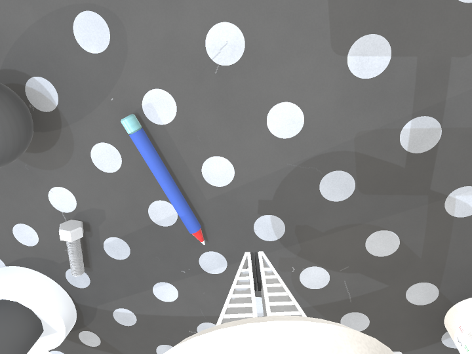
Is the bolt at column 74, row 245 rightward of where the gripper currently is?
no

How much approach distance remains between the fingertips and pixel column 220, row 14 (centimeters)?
8.5 centimeters

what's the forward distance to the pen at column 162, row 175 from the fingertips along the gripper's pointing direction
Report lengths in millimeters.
71 millimeters

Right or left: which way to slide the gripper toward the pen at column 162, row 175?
left

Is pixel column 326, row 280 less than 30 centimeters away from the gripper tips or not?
yes

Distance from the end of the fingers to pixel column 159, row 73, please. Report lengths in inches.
4.8 inches

